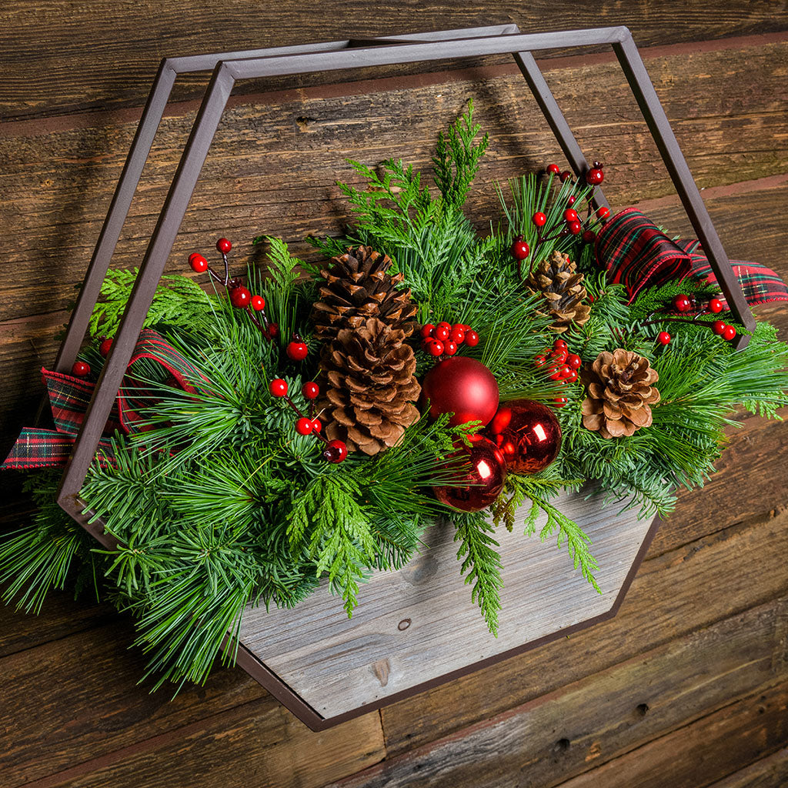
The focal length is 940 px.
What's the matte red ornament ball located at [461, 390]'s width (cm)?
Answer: roughly 5.9 cm
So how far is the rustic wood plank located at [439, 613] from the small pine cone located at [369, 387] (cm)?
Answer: roughly 27.0 cm
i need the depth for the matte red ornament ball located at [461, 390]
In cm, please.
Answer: roughly 72.5 cm
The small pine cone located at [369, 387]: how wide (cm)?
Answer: roughly 7.1 cm
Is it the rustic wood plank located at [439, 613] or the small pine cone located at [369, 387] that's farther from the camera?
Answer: the rustic wood plank
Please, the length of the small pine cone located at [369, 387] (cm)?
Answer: roughly 10.2 cm
